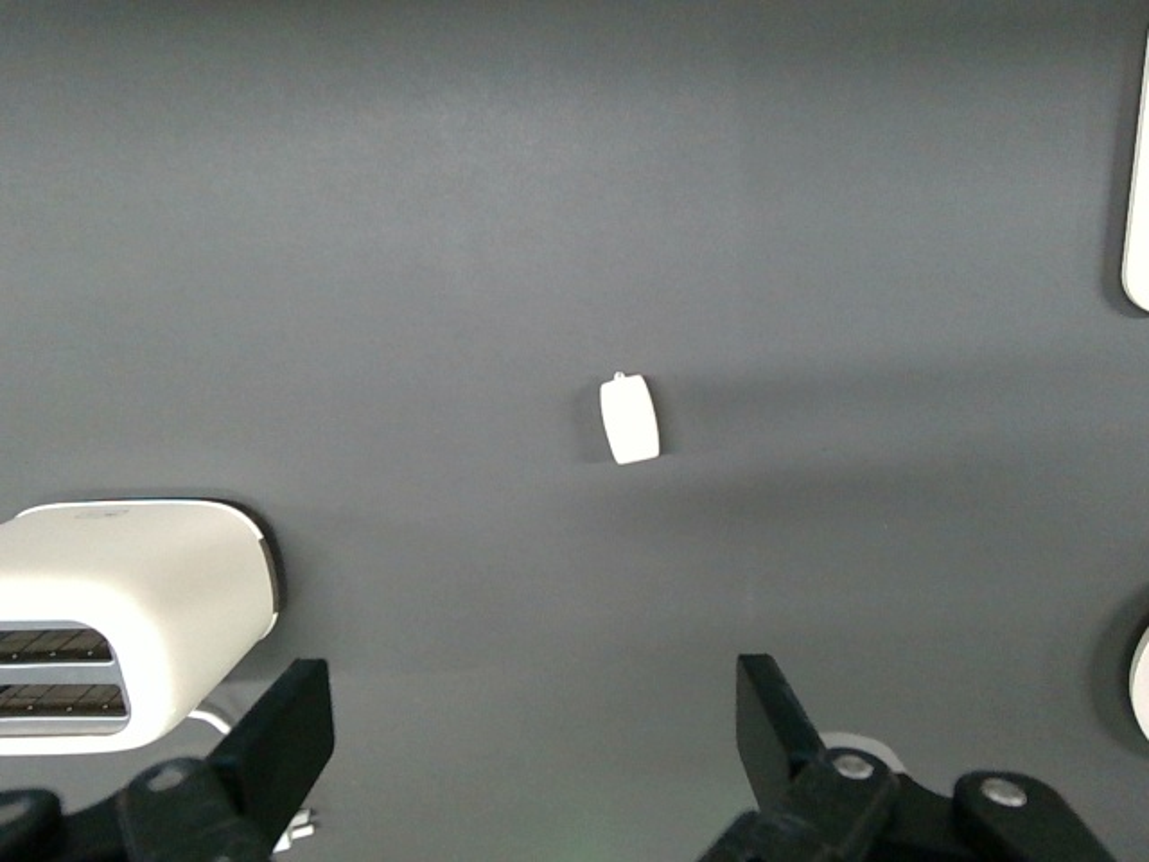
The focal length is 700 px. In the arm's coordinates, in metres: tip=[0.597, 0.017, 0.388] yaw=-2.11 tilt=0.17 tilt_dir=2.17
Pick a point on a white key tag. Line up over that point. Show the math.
White key tag: at (631, 419)
Spot straight below the gripper: (601, 404)
Error right in the image ≈ 0.022 m
Error up in the image ≈ -0.009 m
Image right, in the arm's axes = (cos(yaw), sin(yaw)) = (cos(-2.11), sin(-2.11)) = (-0.513, -0.858)
Image up, in the arm's axes = (-sin(yaw), cos(yaw)) = (0.858, -0.513)
Move = error right × image right + error up × image up = 0.022 × (-0.513, -0.858) + (-0.009) × (0.858, -0.513) = (-0.019, -0.014) m
Target = tip + move = (0.597, 0.017) + (-0.019, -0.014) = (0.578, 0.003) m
Distance to move = √((-0.019)² + (-0.014)²) = 0.024 m
Already lined up (within 0.02 m)? 0.024 ≥ 0.02, so no
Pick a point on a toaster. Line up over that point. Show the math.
Toaster: at (126, 611)
Spot straight below the gripper: (601, 404)
Error right in the image ≈ -0.296 m
Error up in the image ≈ -0.106 m
Image right, in the arm's axes = (cos(yaw), sin(yaw)) = (cos(-2.11), sin(-2.11)) = (-0.513, -0.858)
Image up, in the arm's axes = (-sin(yaw), cos(yaw)) = (0.858, -0.513)
Move = error right × image right + error up × image up = -0.296 × (-0.513, -0.858) + (-0.106) × (0.858, -0.513) = (0.061, 0.308) m
Target = tip + move = (0.597, 0.017) + (0.061, 0.308) = (0.658, 0.325) m
Distance to move = √(0.061² + 0.308²) = 0.314 m
Already lined up (within 0.02 m)? 0.314 ≥ 0.02, so no
